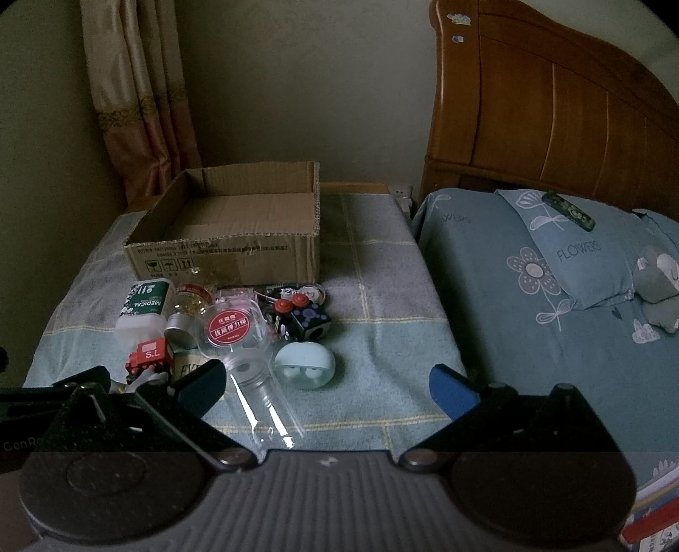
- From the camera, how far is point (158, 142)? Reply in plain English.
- The scene depth at point (158, 142) is 640 millimeters.
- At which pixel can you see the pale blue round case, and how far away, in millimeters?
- (303, 364), 297 millimeters
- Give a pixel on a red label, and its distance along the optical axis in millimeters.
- (233, 328), 305 millimeters
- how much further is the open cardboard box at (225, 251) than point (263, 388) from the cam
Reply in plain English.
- The open cardboard box at (225, 251) is more remote from the camera than point (263, 388) by 57 millimeters.
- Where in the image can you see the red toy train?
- (149, 359)
